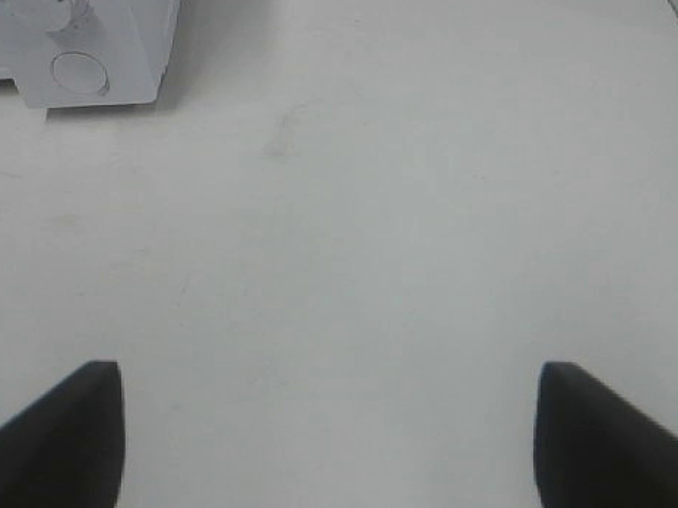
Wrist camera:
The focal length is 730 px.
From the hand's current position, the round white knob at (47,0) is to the left.
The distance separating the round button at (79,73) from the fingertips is four hundred thirty-three millimetres.
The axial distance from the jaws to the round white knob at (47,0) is three hundred fifty-four millimetres.
